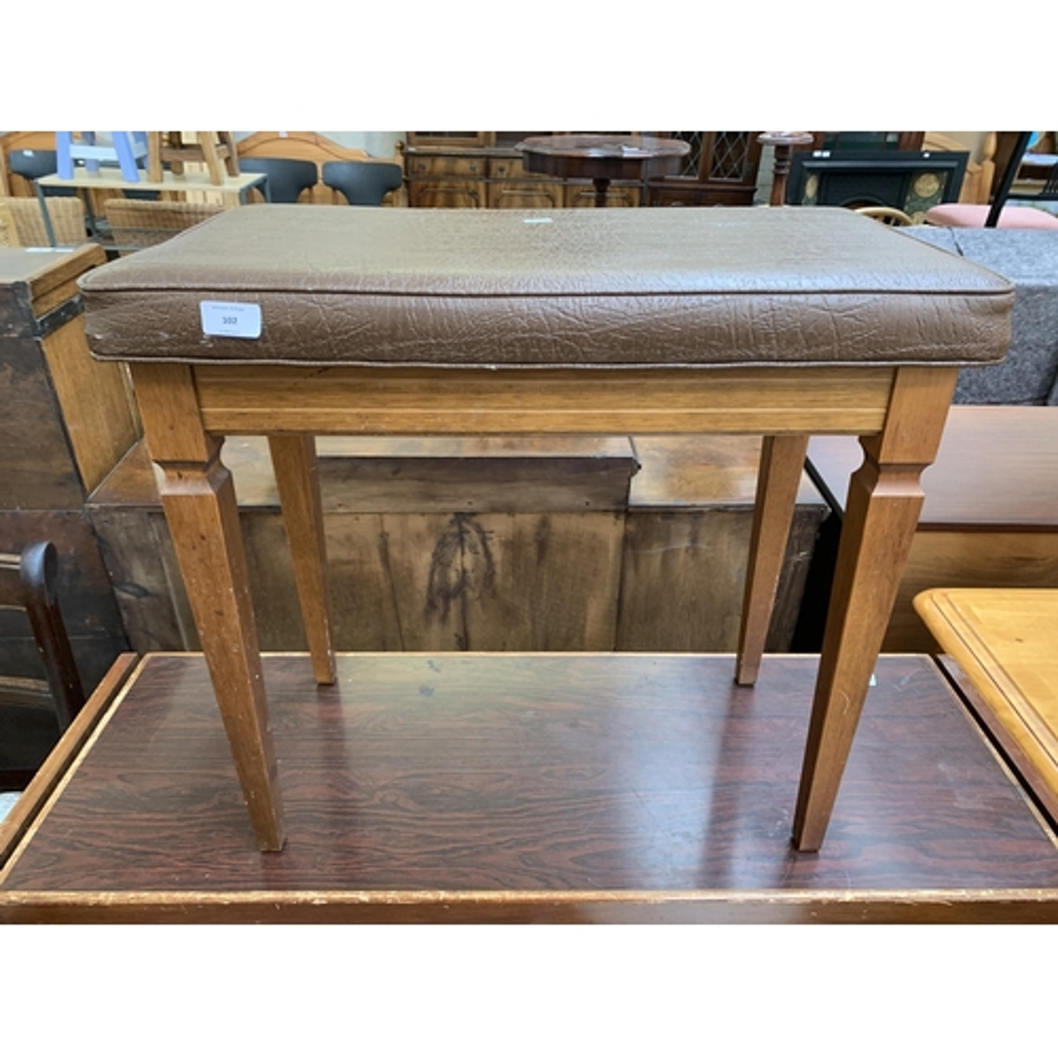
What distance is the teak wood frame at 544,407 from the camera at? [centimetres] about 73.3 cm
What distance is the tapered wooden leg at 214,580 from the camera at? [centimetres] about 78.1 cm
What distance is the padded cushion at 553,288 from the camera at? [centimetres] about 69.5 cm
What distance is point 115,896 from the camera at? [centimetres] about 87.1 cm
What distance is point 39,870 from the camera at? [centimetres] about 89.8 cm
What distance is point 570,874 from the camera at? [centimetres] about 89.0 cm
